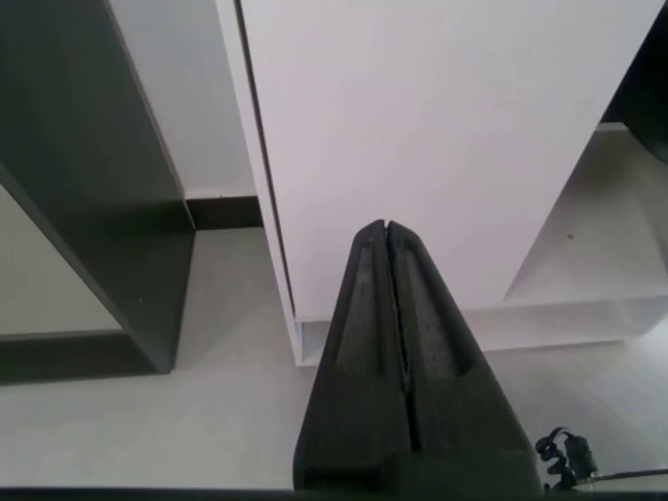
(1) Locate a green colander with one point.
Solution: This photo doesn't show any green colander.
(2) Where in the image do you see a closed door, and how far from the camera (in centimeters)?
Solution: (447, 125), 22 cm
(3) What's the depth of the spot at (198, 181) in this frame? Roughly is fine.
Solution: About 49 cm from the camera.
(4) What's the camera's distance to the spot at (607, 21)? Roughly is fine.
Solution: 18 cm or so.
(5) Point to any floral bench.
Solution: The camera can't see the floral bench from here.
